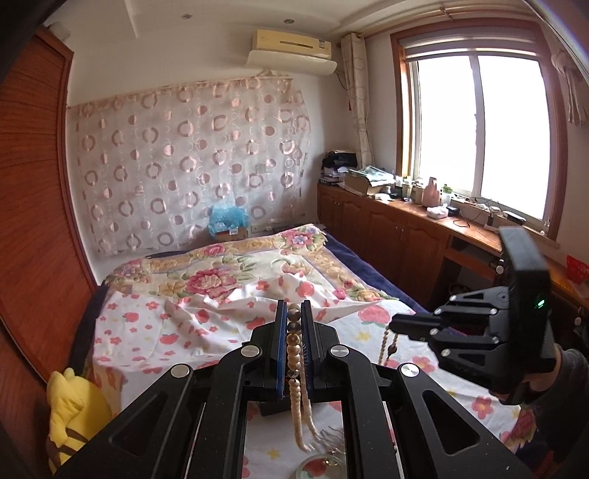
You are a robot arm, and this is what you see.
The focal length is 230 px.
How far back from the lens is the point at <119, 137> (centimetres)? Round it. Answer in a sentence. The point at <119, 137> is at a depth of 131 centimetres.
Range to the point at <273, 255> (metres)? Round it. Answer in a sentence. Measured from the camera, the point at <273, 255> is 1.36 metres away.
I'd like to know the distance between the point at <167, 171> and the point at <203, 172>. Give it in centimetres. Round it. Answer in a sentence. The point at <203, 172> lies at a distance from the point at <167, 171> of about 33 centimetres.
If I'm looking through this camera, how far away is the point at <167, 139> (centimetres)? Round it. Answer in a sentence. The z-distance from the camera to the point at <167, 139> is 153 centimetres.
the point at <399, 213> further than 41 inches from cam yes
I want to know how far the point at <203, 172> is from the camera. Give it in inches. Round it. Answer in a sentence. The z-distance from the camera to the point at <203, 172> is 71 inches.
